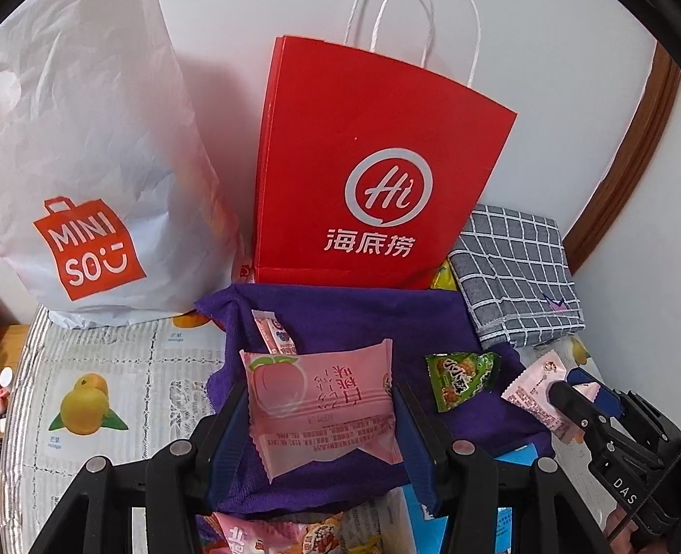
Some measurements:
### Distance between the purple towel at pixel (355, 315) and the peach packet at pixel (321, 398) please
I need it in inches. Number only.
9.3

### Distance between the tall red paper bag at pixel (366, 167) and the spot at (513, 470) please
I need it in inches. Number only.
9.3

### Distance between the spot at (456, 275) and the spot at (378, 202) please
I need it in inches. Number only.
6.7

### Distance between the spot at (175, 403) and the spot at (381, 248) please
I need it in inches. Number only.
10.0

